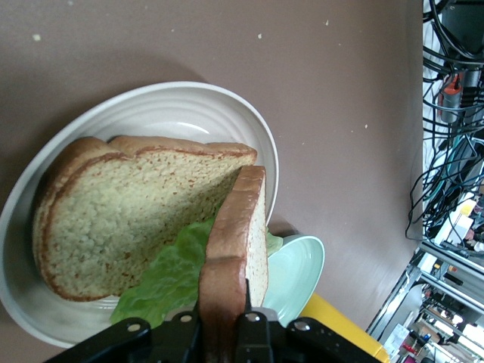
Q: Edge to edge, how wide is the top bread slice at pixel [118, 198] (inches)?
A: 4.3 in.
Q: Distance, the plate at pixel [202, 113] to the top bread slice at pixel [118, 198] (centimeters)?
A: 7.7 cm.
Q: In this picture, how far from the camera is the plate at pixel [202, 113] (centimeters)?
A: 19.7 cm.
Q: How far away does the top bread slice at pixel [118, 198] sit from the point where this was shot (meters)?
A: 0.167 m.
